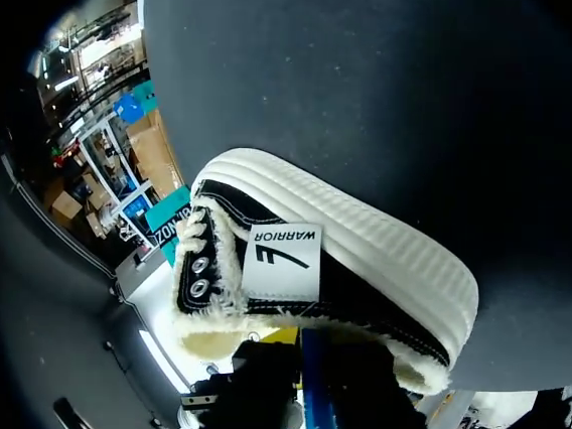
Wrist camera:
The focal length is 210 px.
Question: I'm checking: the shoe located at (326, 256) further than 6.5 centimetres from the camera?
Answer: Yes.

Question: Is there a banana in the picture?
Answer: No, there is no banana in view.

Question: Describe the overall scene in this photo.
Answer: A wrist or gripper camera looks at a black and cream fleece-lined shoe close up, in front of a plain dark grey surface. Behind it is a cluttered indoor space with cardboard boxes, shelving and bright lights.

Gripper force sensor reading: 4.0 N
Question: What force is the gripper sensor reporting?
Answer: 4.0 N

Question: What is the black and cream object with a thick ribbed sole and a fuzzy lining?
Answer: It is a fleece-lined sneaker.

